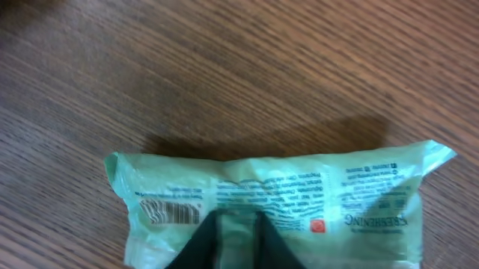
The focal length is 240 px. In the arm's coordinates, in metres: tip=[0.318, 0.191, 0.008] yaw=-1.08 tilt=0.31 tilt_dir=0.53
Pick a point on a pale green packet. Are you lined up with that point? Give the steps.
Pale green packet: at (338, 200)
Where the gripper would land: (236, 222)
Error right in the picture ~ 0.037 m
Error up in the picture ~ 0.011 m
Picture right, in the arm's axes = (cos(yaw), sin(yaw)) = (cos(-1.08), sin(-1.08)) = (0.471, -0.882)
Picture up, in the arm's axes = (-sin(yaw), cos(yaw)) = (0.882, 0.471)
Move = error right * picture right + error up * picture up = 0.037 * (0.471, -0.882) + 0.011 * (0.882, 0.471) = (0.027, -0.027) m
Target = tip + move = (0.318, 0.191) + (0.027, -0.027) = (0.345, 0.164) m
Distance to move = sqrt(0.027**2 + (-0.027)**2) = 0.038 m
Lined up (within 0.02 m)? 0.038 >= 0.02, so no
